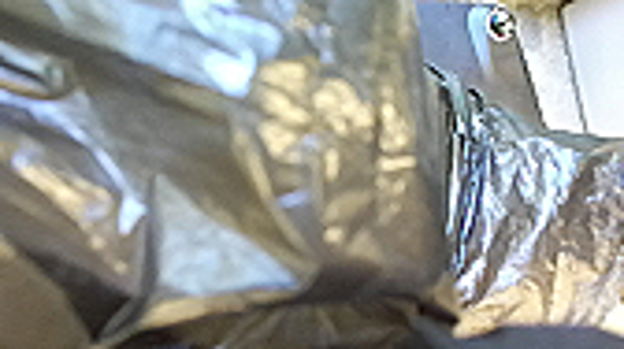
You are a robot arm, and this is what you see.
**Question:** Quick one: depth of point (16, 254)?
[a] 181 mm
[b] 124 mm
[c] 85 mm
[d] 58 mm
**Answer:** [c] 85 mm

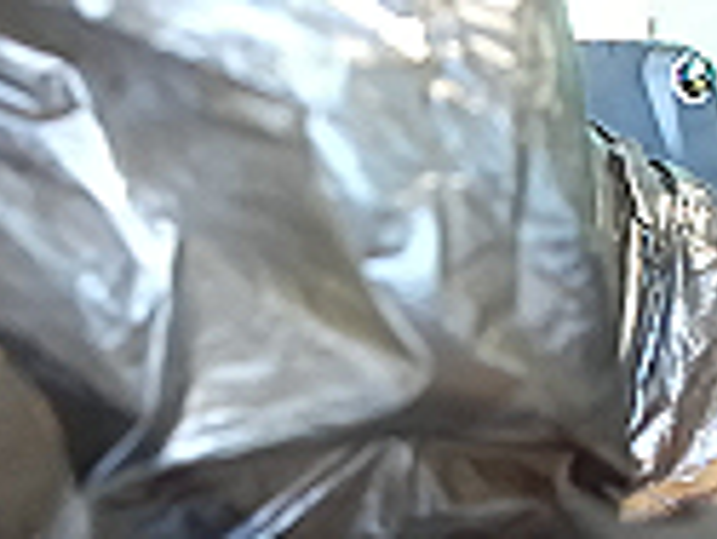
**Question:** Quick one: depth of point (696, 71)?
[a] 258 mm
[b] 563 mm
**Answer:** [b] 563 mm

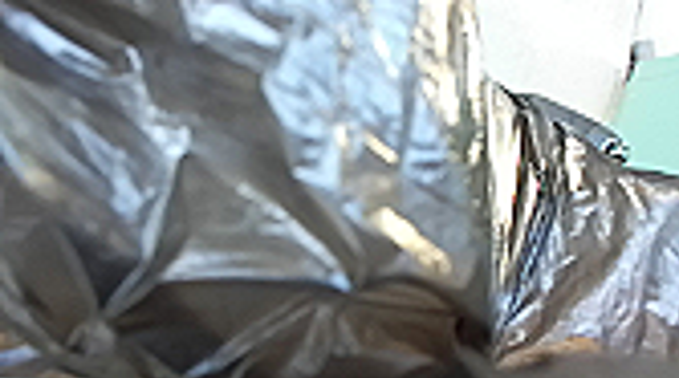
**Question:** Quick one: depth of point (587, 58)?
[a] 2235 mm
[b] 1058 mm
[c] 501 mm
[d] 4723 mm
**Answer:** [b] 1058 mm

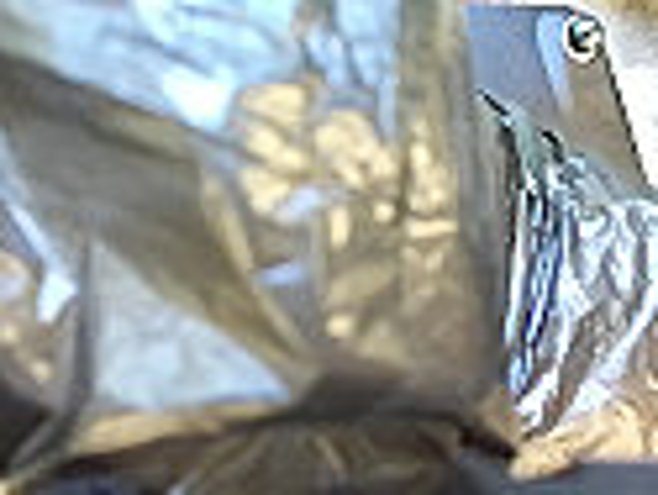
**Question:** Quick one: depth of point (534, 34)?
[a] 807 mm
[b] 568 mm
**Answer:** [b] 568 mm

